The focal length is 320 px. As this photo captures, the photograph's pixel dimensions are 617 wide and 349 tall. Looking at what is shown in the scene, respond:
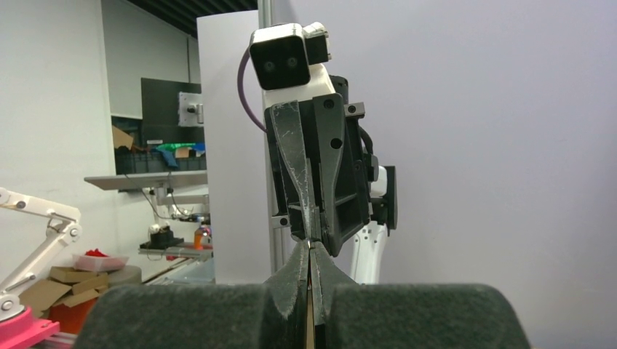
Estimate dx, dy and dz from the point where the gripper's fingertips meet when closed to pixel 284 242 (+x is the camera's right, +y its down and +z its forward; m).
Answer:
(-0.075, 0.134, 0.691)

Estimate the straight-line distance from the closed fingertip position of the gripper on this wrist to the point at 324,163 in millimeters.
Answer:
81

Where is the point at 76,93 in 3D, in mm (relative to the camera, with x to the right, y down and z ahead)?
(-1885, -673, 2479)

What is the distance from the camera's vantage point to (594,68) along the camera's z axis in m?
0.613

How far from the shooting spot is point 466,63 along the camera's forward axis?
68.2cm

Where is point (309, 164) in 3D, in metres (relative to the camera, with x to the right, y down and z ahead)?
(-0.003, -0.009, 0.215)

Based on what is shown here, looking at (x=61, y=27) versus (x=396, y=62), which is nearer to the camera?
(x=396, y=62)

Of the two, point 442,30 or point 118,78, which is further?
point 118,78

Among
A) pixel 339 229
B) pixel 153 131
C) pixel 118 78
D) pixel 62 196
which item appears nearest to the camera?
pixel 339 229

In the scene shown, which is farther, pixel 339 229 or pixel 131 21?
pixel 131 21

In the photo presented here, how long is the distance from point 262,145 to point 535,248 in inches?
29.85

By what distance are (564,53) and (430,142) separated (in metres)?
0.306

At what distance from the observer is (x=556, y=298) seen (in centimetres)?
66.5

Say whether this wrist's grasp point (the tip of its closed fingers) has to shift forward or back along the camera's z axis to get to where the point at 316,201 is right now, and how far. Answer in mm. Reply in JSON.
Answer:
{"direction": "forward", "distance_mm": 52}

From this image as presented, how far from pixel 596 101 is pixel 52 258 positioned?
4.171 ft

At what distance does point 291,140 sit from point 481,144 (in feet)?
1.968

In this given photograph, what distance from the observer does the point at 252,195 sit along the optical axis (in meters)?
1.024

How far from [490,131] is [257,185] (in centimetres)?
66.4

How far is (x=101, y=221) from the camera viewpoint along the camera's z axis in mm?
2660

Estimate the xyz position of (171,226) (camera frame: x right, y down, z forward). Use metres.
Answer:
(-0.750, 0.254, 1.652)

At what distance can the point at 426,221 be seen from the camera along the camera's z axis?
0.735m

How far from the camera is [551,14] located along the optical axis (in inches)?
24.68

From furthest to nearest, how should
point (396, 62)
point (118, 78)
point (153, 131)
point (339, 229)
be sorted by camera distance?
1. point (118, 78)
2. point (153, 131)
3. point (396, 62)
4. point (339, 229)

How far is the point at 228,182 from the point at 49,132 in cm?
209.8

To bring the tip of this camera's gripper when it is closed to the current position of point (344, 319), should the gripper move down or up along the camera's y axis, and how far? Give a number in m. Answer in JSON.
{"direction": "up", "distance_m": 0.021}

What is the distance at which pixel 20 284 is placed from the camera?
74.0 centimetres

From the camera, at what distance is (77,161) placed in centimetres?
247.8
